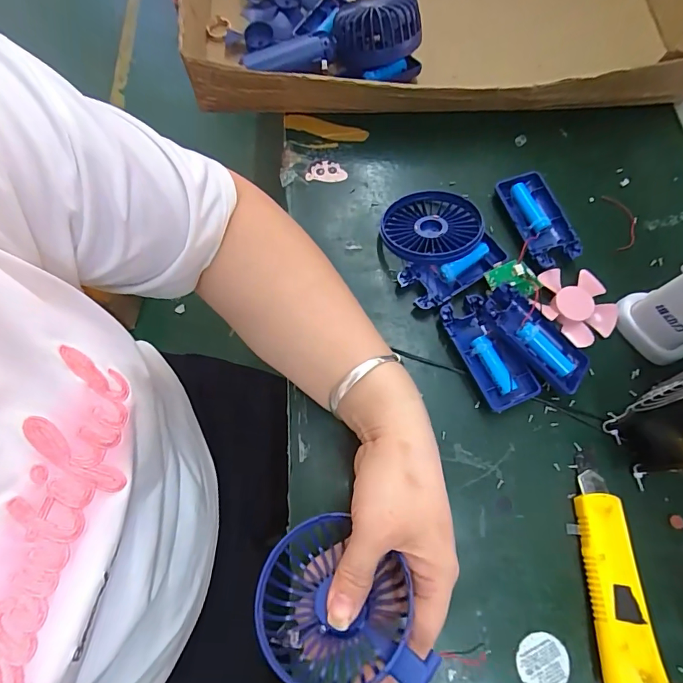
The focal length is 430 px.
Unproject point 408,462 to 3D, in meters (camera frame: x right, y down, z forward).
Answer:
(0.040, 0.071, 0.252)

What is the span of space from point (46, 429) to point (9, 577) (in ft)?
0.23

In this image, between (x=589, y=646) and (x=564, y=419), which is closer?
(x=589, y=646)

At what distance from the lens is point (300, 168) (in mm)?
409

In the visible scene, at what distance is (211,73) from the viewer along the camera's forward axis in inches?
14.86

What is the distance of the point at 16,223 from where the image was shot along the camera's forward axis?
0.19 meters

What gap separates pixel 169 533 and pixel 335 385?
19.0 centimetres

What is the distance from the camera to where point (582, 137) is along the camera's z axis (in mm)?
431

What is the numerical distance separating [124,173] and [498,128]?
37.0 centimetres

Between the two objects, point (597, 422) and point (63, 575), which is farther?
point (597, 422)

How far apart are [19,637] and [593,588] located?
1.077ft

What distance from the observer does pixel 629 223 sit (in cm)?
39.7

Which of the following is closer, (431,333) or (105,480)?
(105,480)

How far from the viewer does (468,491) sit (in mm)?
317

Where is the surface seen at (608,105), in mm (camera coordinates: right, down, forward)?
(268, -237, 428)

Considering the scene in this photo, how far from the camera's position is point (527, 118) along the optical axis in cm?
43.6

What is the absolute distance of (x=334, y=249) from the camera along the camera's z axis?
0.38 meters

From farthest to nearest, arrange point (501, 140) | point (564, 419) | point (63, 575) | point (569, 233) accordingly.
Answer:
point (501, 140), point (569, 233), point (564, 419), point (63, 575)

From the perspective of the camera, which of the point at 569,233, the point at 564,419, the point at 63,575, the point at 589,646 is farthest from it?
the point at 569,233

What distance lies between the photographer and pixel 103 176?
221mm

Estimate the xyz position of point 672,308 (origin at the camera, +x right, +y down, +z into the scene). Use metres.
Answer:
(0.244, -0.025, 0.314)

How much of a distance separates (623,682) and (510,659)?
2.50 inches

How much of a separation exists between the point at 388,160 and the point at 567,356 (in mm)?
247
